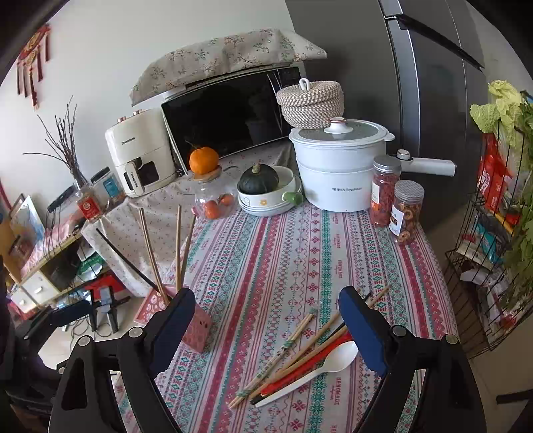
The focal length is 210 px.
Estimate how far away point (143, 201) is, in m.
0.63
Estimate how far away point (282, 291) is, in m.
0.35
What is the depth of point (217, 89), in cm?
47.4
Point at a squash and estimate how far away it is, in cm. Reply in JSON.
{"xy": [260, 179], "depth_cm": 47.5}
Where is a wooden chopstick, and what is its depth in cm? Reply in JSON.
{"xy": [145, 232], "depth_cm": 26.1}
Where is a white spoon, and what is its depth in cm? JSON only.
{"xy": [343, 355], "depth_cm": 22.5}
